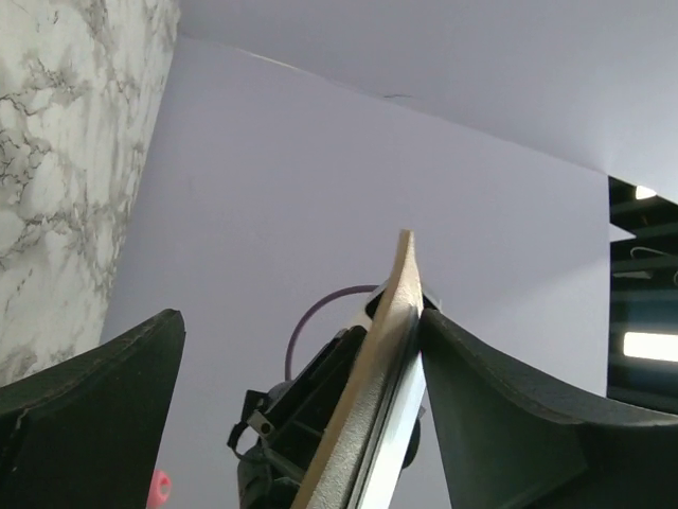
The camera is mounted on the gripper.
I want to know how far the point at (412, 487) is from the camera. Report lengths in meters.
0.781
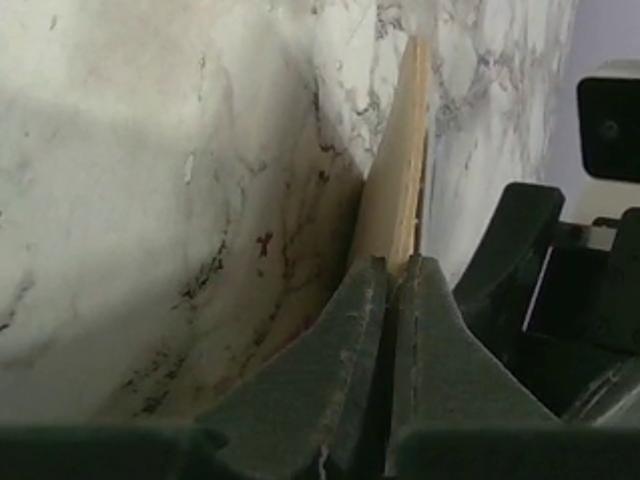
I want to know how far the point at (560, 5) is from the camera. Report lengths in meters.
0.599
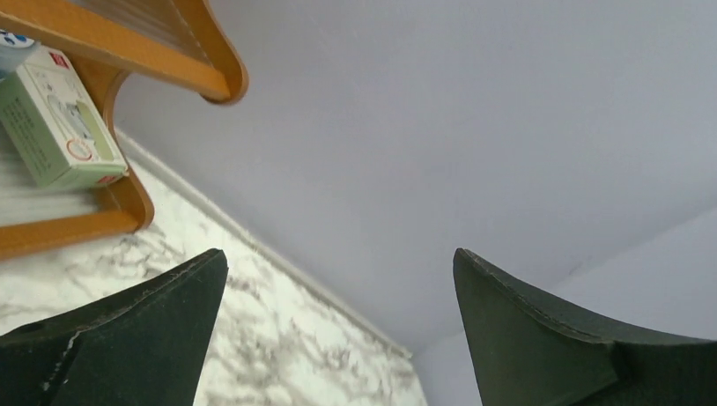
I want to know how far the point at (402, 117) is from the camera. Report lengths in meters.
0.472
